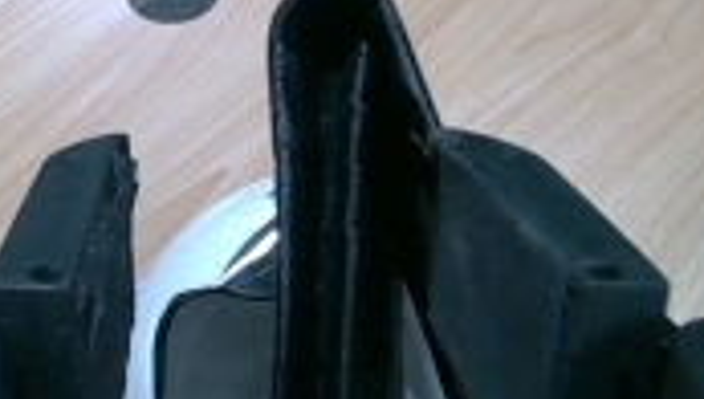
> what is distance of the point at [693, 132] to the camera
A: 87.6 cm B: 42.8 cm
B
> Using depth, how far is the point at [262, 189] from the point at [18, 164]?
A: 9.5 cm B: 17.6 cm
B
> The point at [87, 6] farther than the point at [262, 189] by?
A: 32.1 cm B: 57.1 cm C: 10.1 cm D: 18.0 cm
D
> Order the point at [18, 164] and the point at [596, 38] by distance to the camera: which is closest?
A: the point at [18, 164] B: the point at [596, 38]
A
> Estimate the real-world distance between the point at [693, 132] and the point at [596, 38].
A: 16.2 cm B: 6.5 cm C: 25.7 cm D: 10.2 cm
B
> From this vantage point, how far off is the point at [205, 384]?
A: 23.8 cm B: 36.8 cm C: 56.9 cm D: 15.4 cm
A
> What depth would a depth sensor at the camera report for the point at [592, 46]?
A: 21.2 cm B: 96.4 cm C: 9.9 cm D: 45.2 cm
D
> what's the real distance the point at [205, 384] to the point at [87, 6]
A: 89.8 cm B: 40.5 cm C: 60.3 cm D: 27.2 cm
D
